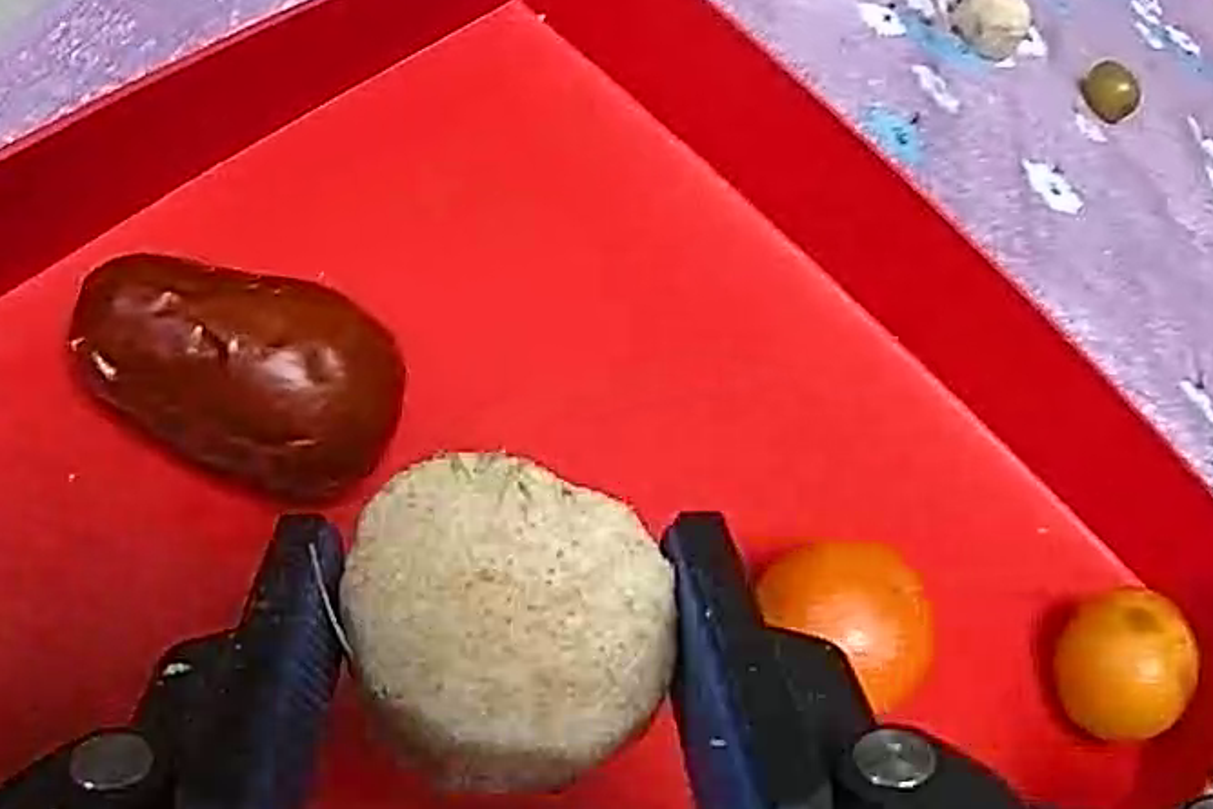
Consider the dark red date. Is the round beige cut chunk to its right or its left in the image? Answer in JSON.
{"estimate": "right"}
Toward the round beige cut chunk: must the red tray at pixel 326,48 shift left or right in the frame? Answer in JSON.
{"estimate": "right"}
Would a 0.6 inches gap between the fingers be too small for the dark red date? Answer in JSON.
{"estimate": true}
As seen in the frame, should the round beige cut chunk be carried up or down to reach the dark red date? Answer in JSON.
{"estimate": "up"}
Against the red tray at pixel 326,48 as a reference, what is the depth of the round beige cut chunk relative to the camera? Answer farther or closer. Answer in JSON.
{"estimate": "closer"}
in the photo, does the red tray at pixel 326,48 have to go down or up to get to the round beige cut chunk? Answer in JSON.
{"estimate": "down"}
